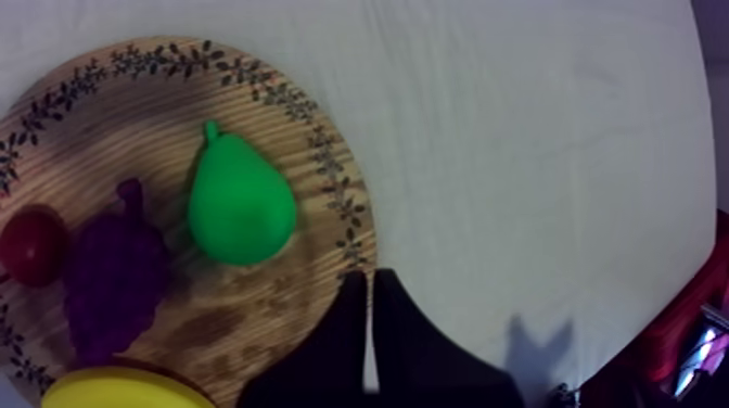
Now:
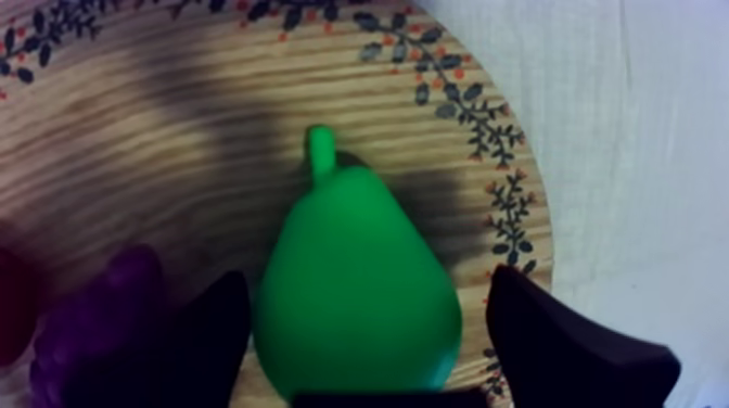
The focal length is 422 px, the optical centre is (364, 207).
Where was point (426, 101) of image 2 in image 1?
[258, 98]
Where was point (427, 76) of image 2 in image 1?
[256, 85]
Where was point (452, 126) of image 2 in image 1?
[274, 107]
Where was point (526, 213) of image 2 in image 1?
[331, 147]
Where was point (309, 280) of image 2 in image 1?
[210, 175]
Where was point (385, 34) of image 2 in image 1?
[232, 70]
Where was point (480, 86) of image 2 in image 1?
[284, 84]
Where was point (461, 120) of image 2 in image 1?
[278, 104]
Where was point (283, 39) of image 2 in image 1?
[185, 81]
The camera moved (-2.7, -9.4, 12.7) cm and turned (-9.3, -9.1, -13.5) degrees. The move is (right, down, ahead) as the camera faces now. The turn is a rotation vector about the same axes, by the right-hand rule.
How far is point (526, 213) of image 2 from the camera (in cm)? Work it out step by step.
Same point in image 1: (331, 147)
Lens distortion: too large to triangulate
Depth ≈ 16.7 cm
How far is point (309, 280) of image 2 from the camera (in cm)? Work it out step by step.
Same point in image 1: (210, 175)
Lens distortion: too large to triangulate
Depth ≈ 11.3 cm
